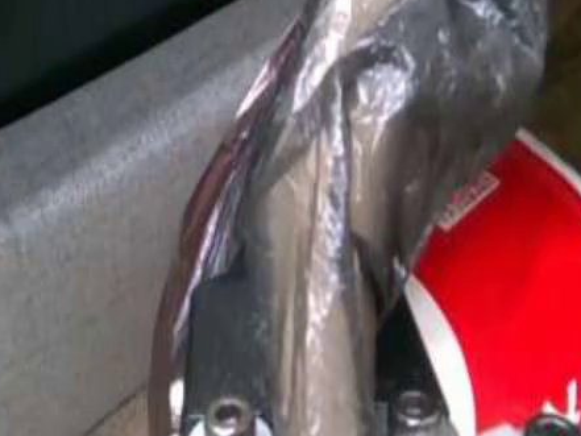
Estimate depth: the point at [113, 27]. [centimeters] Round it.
32 cm
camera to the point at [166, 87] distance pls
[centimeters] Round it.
33 cm
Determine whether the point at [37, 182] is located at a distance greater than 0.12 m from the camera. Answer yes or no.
yes
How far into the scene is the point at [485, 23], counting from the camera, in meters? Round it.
0.12 m
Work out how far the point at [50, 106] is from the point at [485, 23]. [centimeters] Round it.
25 cm
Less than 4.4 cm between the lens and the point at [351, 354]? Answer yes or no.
no
